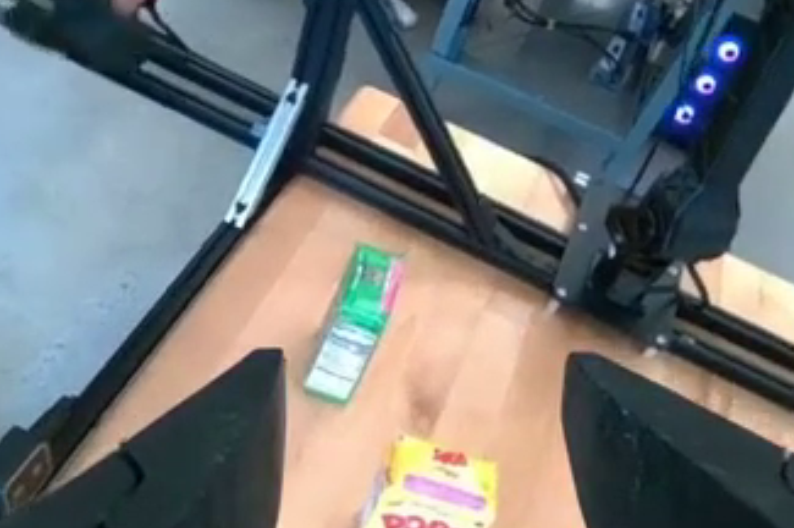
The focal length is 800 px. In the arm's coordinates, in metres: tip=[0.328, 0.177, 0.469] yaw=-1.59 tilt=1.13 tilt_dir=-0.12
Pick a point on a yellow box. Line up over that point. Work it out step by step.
Yellow box: at (428, 514)
Going straight down, the gripper lands: below the image
Offset right in the image ~ 0.121 m
Offset up in the image ~ 0.170 m
Image right, in the arm's axes = (cos(yaw), sin(yaw)) = (cos(-1.59), sin(-1.59)) = (-0.019, -1.000)
Image up, in the arm's axes = (-sin(yaw), cos(yaw)) = (1.000, -0.019)
Move = offset right * image right + offset up * image up = 0.121 * (-0.019, -1.000) + 0.170 * (1.000, -0.019) = (0.168, -0.124) m
Target = tip + move = (0.328, 0.177) + (0.168, -0.124) = (0.496, 0.053) m
Distance to move = sqrt(0.168**2 + (-0.124)**2) = 0.209 m
Lined up before the move (within 0.02 m)? 0.209 >= 0.02, so no
